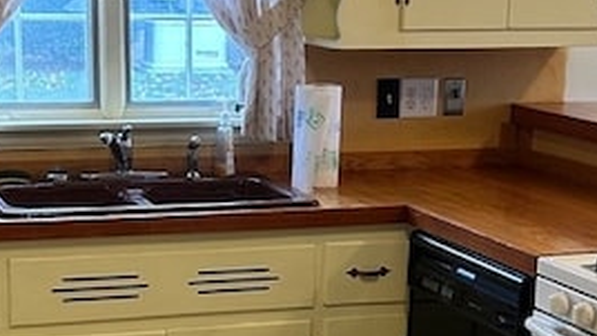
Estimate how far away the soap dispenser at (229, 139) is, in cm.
399.4
